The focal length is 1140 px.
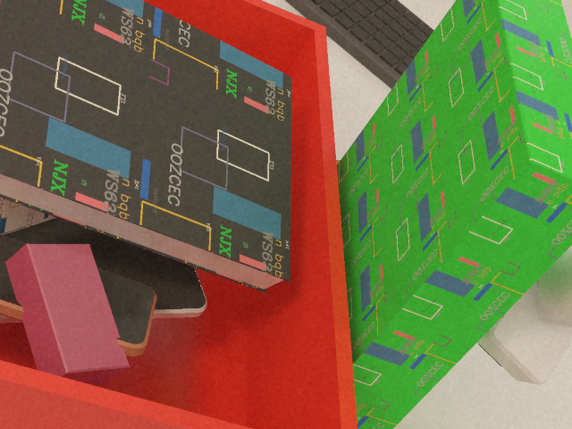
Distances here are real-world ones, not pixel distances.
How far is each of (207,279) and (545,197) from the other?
0.978 ft

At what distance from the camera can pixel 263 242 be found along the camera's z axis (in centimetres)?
69.1

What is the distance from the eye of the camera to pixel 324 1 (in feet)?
3.692

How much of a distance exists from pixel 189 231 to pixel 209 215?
0.068ft

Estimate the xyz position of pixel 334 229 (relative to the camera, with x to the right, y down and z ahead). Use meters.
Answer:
(0.031, 0.009, 0.720)

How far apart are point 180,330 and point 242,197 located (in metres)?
0.121

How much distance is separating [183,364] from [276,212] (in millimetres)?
122

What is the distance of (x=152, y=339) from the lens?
748 millimetres

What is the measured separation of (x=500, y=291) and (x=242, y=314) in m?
0.226

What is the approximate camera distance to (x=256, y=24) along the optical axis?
0.865 meters

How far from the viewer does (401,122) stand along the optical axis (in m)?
0.746

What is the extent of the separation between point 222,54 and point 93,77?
0.353 ft

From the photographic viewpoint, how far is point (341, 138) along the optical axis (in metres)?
1.007

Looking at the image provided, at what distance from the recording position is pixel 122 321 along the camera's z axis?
24.46 inches

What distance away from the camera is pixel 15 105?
604 mm

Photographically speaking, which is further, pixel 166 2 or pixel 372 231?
pixel 166 2

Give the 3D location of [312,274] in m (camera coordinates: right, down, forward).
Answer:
(0.017, 0.038, 0.716)

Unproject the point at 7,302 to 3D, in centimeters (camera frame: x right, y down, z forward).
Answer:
(-14.4, 4.6, 59.4)

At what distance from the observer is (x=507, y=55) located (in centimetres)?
63.6
